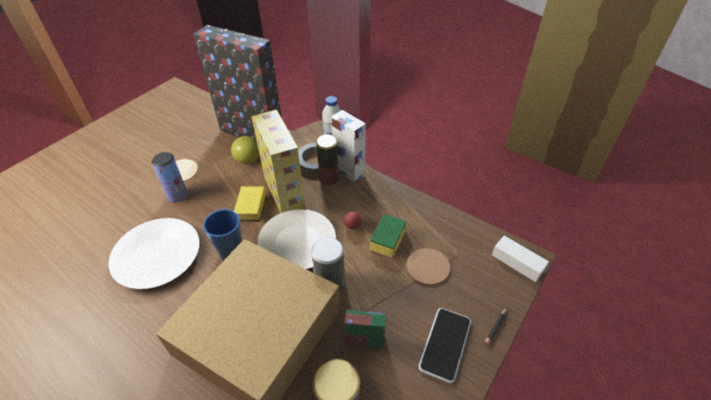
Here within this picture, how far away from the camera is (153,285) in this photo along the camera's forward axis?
3.191ft

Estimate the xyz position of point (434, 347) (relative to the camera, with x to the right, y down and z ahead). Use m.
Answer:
(0.153, 0.286, 0.885)

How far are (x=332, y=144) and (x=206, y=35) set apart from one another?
0.431 metres

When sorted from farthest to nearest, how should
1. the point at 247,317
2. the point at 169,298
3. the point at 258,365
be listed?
the point at 169,298
the point at 247,317
the point at 258,365

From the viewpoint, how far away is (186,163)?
1267 mm

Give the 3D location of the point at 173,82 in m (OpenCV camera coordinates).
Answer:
(-0.641, -0.414, 1.569)

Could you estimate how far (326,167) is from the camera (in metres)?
1.155

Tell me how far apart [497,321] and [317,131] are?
29.59 inches

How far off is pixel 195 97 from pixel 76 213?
552 millimetres

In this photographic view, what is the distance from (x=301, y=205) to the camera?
1.130 meters

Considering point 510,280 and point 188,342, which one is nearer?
point 188,342

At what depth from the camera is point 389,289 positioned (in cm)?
98.4

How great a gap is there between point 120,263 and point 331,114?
2.101 feet

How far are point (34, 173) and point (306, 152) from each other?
76.6 centimetres

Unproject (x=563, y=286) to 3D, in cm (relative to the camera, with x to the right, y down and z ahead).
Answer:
(91.4, 37.8, 201.1)

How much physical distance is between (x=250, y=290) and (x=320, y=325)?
153 mm

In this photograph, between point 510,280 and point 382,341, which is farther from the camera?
point 510,280

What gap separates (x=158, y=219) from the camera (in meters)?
1.102

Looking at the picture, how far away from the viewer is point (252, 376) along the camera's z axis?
0.766 meters

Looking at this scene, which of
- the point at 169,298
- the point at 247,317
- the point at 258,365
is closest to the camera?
the point at 258,365

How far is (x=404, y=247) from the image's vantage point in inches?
41.81

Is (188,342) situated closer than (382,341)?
Yes

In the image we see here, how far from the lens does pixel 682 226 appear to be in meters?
2.242
